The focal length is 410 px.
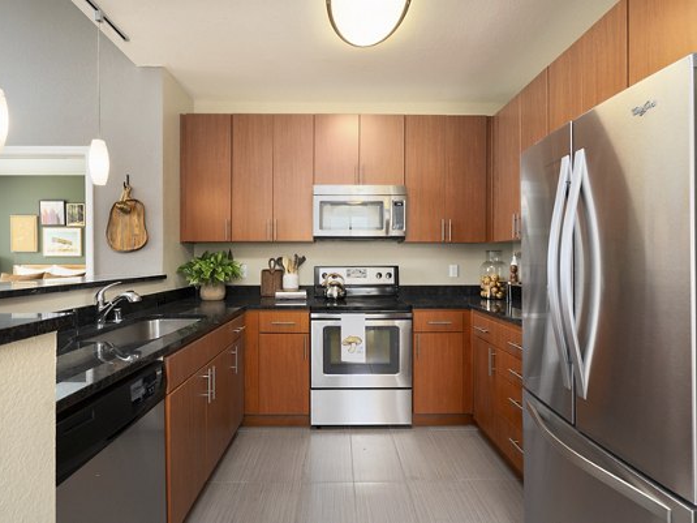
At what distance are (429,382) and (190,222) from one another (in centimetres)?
222

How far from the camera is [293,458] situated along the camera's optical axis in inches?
101

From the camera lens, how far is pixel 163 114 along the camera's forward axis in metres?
2.93

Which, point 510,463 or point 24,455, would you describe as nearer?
point 24,455

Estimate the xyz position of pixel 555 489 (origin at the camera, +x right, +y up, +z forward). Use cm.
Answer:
(73, -80, 148)

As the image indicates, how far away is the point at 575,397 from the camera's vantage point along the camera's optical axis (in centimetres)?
137

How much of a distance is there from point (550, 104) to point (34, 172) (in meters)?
7.26

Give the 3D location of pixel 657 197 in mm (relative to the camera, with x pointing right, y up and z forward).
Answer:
(763, 158, 1048)

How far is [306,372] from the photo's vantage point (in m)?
3.02

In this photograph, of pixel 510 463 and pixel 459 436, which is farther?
pixel 459 436

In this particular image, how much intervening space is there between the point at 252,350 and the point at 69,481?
2.03 meters

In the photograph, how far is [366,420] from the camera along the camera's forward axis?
300 cm

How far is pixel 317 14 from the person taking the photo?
2272 mm

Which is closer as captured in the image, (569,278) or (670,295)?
(670,295)

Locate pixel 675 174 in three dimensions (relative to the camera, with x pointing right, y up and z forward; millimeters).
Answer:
(769, 205, 997)

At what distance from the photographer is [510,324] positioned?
2360 mm

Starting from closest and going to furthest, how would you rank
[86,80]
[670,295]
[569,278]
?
[670,295] < [569,278] < [86,80]

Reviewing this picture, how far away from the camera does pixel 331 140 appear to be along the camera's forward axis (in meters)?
3.31

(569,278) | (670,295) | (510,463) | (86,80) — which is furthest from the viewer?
(86,80)

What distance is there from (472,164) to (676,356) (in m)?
2.58

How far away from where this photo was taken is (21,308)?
1.59m

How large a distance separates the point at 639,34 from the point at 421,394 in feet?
7.88

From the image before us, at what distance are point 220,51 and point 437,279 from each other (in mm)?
2436
